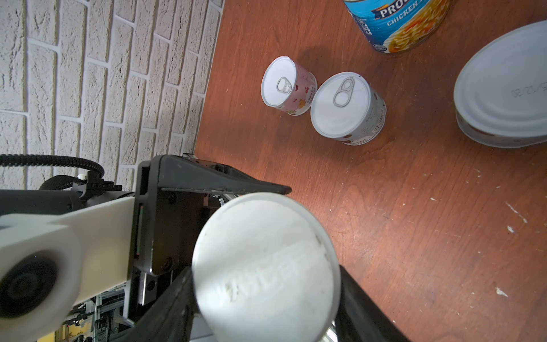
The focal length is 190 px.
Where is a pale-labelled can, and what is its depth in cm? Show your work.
Position in the image: (348, 107)
Edges: (315, 95), (384, 121)
Span in the image = sqrt((384 - 315)^2 + (121 - 95)^2) = 74 px
Actual span: about 9.3 cm
Distance from the camera = focal length * actual span / span in the image = 190 * 9.3 / 74 = 23.9 cm
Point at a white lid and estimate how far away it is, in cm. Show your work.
Position in the image: (266, 268)
Edges: (192, 267), (338, 267)
Span in the image = 338 - 192 = 146 px
Actual span: about 6.4 cm
Distance from the camera = focal length * actual span / span in the image = 190 * 6.4 / 146 = 8.3 cm
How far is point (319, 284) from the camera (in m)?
0.077
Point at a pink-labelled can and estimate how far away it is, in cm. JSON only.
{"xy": [289, 83], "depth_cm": 29.6}
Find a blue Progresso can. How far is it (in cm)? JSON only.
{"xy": [397, 23], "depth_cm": 19.6}
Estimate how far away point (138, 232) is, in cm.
12.6
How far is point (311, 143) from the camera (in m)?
0.333
